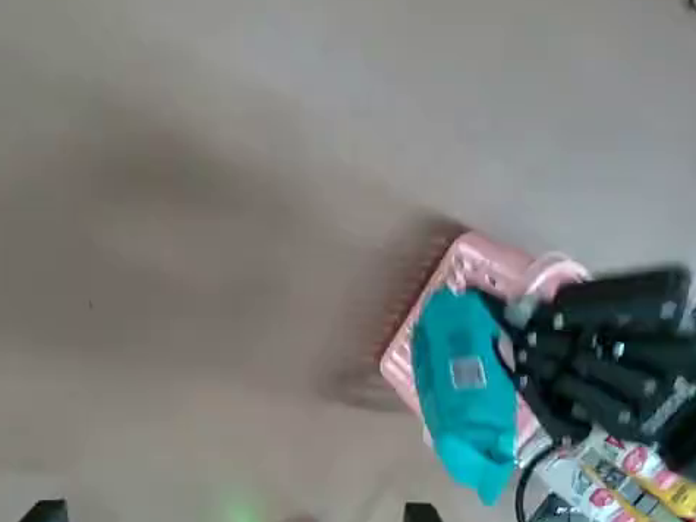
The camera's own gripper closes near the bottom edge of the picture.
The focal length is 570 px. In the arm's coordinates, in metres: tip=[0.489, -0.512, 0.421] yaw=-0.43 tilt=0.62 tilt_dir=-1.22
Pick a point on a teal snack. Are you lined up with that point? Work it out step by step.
Teal snack: at (463, 384)
Where the gripper would land, going straight down: (41, 151)
Error right in the picture ≈ 0.223 m
Error up in the picture ≈ -0.122 m
Picture right, in the arm's axes = (cos(yaw), sin(yaw)) = (cos(-0.43), sin(-0.43)) = (0.909, -0.417)
Picture up, in the arm's axes = (-sin(yaw), cos(yaw)) = (0.417, 0.909)
Move = error right * picture right + error up * picture up = 0.223 * (0.909, -0.417) + (-0.122) * (0.417, 0.909) = (0.152, -0.204) m
Target = tip + move = (0.489, -0.512) + (0.152, -0.204) = (0.641, -0.716) m
Distance to move = sqrt(0.152^2 + (-0.204)^2) = 0.254 m
Lined up (within 0.02 m)? 0.254 >= 0.02, so no
